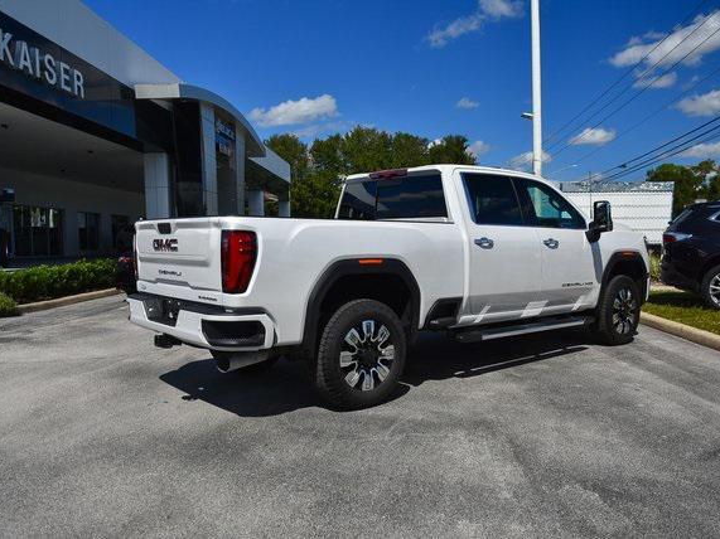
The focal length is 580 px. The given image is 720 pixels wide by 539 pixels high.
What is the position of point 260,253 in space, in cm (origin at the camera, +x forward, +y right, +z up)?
(391, -68, 11)

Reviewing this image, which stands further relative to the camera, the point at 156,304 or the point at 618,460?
the point at 156,304

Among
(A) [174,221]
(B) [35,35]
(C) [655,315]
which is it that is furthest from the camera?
(B) [35,35]

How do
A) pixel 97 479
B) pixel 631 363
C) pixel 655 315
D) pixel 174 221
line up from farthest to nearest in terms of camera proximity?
pixel 655 315, pixel 631 363, pixel 174 221, pixel 97 479

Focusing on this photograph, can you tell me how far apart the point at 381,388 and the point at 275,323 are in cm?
111

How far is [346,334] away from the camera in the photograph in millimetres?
4367

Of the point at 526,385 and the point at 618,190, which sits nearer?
the point at 526,385

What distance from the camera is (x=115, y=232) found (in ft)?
113

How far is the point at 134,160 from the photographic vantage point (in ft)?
78.1

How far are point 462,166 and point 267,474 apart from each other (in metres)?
3.50

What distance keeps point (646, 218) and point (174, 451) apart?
1051 inches

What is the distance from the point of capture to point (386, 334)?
4637mm

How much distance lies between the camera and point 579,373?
5651 mm

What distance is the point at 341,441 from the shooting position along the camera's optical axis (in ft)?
12.7

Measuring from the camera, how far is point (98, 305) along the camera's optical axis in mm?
11385

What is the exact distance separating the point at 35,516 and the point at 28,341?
17.8 feet

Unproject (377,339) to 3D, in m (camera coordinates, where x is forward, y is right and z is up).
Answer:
(4.59, 0.14, -0.56)

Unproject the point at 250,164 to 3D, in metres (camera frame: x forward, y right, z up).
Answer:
(31.85, -6.06, 5.82)

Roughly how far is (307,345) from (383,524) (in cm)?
165

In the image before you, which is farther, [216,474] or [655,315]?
[655,315]

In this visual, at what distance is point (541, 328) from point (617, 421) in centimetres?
162

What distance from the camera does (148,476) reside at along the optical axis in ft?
11.0

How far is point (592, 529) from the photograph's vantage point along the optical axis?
276cm
